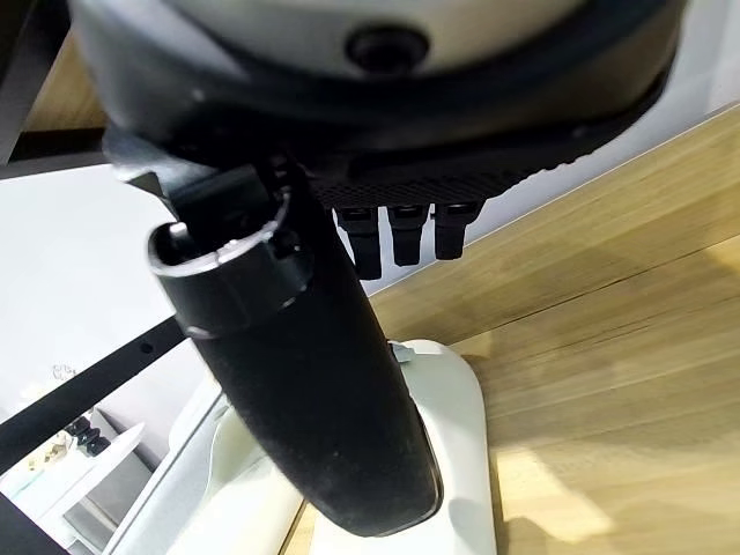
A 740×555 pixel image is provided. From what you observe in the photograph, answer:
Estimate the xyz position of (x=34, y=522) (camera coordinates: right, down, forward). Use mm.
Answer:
(-195, 137, 203)

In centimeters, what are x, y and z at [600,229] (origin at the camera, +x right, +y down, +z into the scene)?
(16.0, -4.1, 24.0)

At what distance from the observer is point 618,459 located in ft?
0.55

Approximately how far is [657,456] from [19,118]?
16.60 inches

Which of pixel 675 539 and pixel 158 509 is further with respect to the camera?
pixel 158 509

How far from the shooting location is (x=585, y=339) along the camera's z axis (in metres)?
0.24

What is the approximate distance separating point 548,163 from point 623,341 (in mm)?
217

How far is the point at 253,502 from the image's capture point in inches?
9.97

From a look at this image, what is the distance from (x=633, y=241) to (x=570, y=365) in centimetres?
9.3

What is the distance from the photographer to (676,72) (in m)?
0.22

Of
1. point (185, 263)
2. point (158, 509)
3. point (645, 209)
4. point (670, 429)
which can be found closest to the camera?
point (185, 263)

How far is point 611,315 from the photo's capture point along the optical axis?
0.24m

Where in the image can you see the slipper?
[463, 464]

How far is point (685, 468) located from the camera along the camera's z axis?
0.15 meters

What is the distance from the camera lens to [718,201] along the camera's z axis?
0.21 m

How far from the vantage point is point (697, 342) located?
0.639ft

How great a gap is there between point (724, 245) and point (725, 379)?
95mm

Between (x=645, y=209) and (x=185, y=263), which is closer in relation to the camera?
(x=185, y=263)
